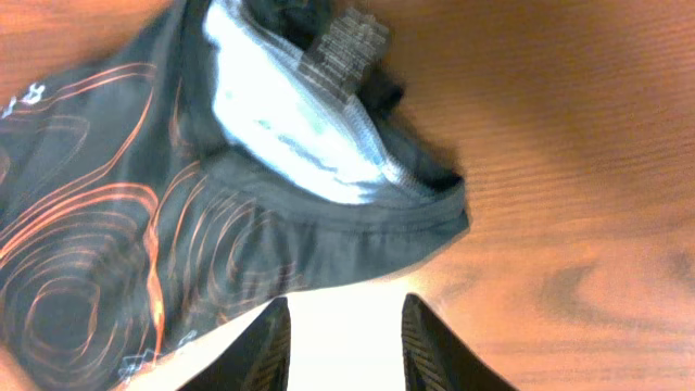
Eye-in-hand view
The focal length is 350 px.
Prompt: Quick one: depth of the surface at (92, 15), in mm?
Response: 195mm

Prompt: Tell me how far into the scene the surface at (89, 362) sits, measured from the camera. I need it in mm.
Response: 223mm

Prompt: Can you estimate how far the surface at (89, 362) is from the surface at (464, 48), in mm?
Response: 300mm

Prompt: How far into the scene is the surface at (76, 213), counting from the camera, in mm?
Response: 210mm

